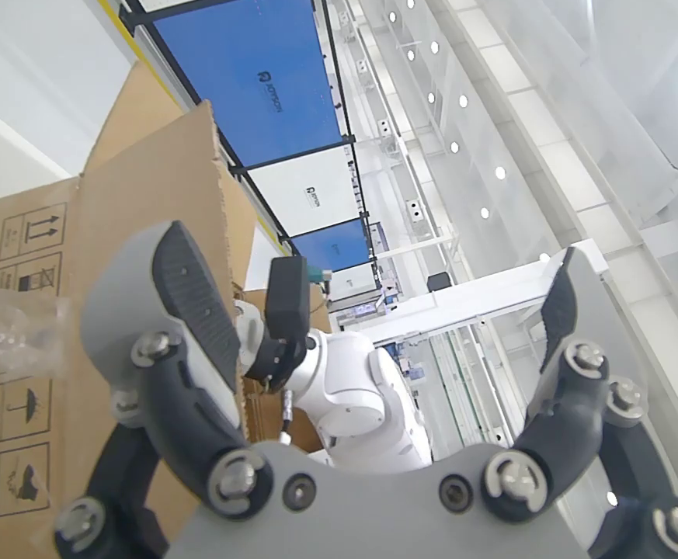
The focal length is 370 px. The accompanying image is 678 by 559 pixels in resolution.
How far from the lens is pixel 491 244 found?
22.415 feet

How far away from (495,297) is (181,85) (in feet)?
16.16

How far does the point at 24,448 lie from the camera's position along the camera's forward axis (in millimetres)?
207

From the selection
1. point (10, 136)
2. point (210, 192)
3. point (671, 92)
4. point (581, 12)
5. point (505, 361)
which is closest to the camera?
point (210, 192)

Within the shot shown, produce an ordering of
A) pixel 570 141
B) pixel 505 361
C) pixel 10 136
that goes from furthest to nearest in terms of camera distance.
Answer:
pixel 505 361 → pixel 570 141 → pixel 10 136

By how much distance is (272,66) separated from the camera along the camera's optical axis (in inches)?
93.51

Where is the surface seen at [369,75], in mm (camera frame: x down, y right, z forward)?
(-4070, 574, 6962)

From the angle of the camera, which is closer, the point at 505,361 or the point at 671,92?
the point at 671,92

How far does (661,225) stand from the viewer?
3.94m

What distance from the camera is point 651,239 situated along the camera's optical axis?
4.01m

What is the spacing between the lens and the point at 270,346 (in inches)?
14.45

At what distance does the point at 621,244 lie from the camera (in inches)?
172.05

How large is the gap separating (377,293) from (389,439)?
562.6 centimetres

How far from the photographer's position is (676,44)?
3089mm

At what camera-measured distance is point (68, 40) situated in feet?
4.79

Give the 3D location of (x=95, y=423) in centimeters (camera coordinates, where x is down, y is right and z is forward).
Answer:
(7.3, -12.4, 20.7)

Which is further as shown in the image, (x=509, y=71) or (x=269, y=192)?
(x=509, y=71)

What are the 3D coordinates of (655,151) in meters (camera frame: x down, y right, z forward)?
(-1.465, 3.710, 3.768)

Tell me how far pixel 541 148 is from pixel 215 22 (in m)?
4.57

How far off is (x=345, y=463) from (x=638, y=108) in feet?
17.57

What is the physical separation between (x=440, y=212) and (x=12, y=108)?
269.44 inches

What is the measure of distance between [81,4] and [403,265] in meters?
6.08

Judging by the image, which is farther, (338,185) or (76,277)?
(338,185)
